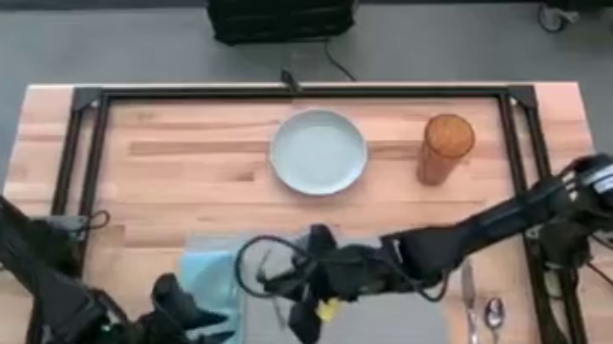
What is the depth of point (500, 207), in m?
0.694
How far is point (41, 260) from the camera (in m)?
0.676
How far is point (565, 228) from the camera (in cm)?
84.6
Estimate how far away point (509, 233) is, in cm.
68.2
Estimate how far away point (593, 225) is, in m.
0.676
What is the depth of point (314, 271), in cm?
73.6
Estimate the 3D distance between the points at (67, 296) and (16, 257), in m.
0.078
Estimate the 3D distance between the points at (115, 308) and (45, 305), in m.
0.085
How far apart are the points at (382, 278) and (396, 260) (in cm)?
3.2
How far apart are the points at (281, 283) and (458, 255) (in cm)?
26.8
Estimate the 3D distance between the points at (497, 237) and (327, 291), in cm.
24.6
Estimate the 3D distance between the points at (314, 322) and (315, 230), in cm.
15.3
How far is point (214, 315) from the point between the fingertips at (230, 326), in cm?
3.1
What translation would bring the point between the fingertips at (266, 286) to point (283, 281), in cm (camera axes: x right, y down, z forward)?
2.7, -1.1, -1.4
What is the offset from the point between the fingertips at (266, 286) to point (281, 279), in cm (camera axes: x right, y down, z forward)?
2.4, -1.4, -1.6
